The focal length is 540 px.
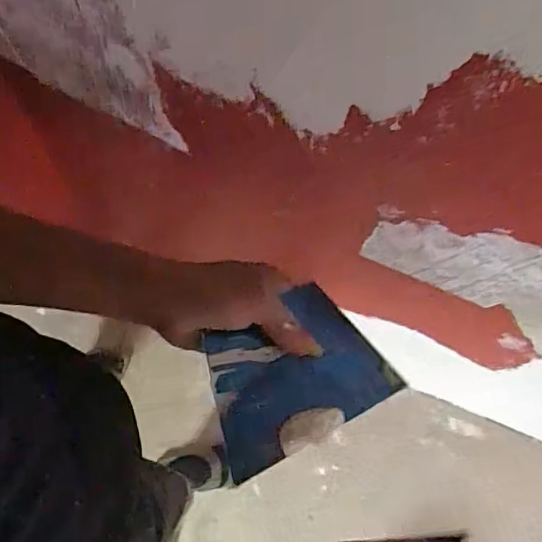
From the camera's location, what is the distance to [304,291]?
0.401 m

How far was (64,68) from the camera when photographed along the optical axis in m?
0.401

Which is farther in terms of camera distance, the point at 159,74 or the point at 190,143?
the point at 190,143

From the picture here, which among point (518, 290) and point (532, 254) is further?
point (518, 290)

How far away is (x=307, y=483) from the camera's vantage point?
1283 millimetres

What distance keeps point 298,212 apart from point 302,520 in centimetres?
94.5

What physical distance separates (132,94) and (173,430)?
1014 mm

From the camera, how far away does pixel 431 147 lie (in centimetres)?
34.2

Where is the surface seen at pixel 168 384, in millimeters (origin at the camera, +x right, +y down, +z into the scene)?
(-256, 278, 1297)

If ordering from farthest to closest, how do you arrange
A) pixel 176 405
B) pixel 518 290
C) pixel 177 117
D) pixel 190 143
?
pixel 176 405, pixel 518 290, pixel 190 143, pixel 177 117

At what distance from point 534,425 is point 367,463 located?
0.401m

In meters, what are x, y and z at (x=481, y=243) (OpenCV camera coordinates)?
(0.163, -0.022, 0.455)

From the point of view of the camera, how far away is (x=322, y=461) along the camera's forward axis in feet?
4.284

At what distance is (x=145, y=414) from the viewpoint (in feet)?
4.154

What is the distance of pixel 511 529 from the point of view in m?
1.332

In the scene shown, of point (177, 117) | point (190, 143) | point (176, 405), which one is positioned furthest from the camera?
point (176, 405)

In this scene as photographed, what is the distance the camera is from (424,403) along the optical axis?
4.446 feet

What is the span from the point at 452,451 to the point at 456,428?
0.178 feet

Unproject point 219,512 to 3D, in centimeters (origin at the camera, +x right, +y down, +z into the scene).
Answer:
(-12.8, 57.0, 126.9)

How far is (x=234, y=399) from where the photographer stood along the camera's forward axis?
364 mm

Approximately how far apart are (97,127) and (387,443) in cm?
109.6

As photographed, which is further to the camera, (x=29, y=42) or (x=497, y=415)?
(x=497, y=415)

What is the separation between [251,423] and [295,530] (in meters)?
1.004
